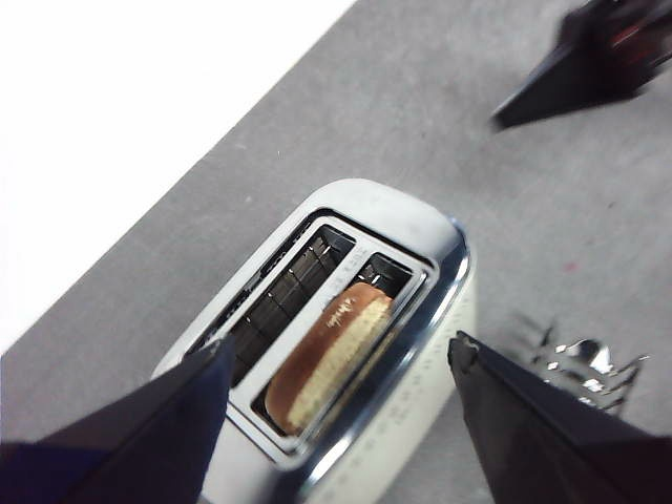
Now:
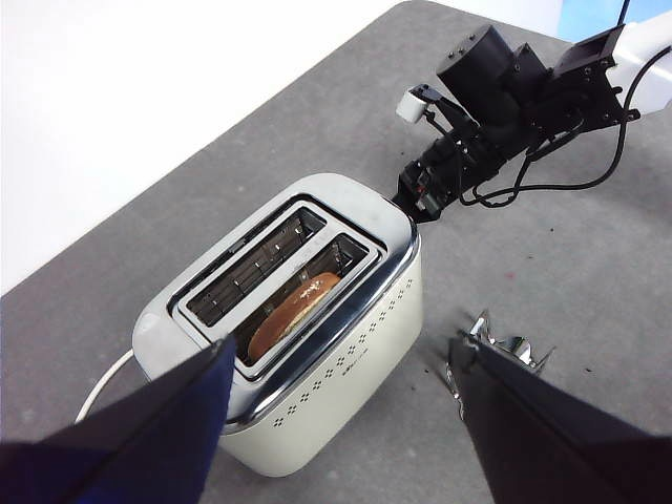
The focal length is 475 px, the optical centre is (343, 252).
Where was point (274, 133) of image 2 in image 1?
[277, 131]
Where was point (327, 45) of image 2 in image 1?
[322, 24]
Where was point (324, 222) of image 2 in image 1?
[353, 240]
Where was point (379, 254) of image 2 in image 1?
[426, 275]
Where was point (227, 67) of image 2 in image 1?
[216, 65]
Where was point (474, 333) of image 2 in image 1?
[537, 340]
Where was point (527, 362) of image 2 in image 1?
[605, 370]
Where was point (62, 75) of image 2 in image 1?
[33, 100]
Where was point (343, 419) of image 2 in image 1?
[401, 464]
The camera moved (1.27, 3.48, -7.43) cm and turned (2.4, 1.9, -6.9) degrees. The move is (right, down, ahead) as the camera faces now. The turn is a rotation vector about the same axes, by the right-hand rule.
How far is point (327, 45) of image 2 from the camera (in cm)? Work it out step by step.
Match in image 1: (322, 24)
Lens distortion: small
Corrected for the turn = (322, 24) rotated by (-2.4, -1.9, 6.9) degrees = (333, 46)
Disparity in x = 333 - 327 = 6 px, too small to triangulate
Estimated depth ~ 92.1 cm
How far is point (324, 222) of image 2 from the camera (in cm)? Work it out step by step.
Match in image 1: (353, 240)
Lens distortion: small
Corrected for the turn = (353, 240) rotated by (-2.4, -1.9, 6.9) degrees = (337, 260)
Disparity in y = 260 - 222 = 38 px
Pixels from centre = 260 - 252 = 8 px
Depth = (focal length * move down - pixels from centre * move ahead) / disparity = (475 * 3.48 - 8 * (-7.43)) / 38 = (1653 - (-59.44)) / 38 = 1712.44 / 38 = 45.1 cm
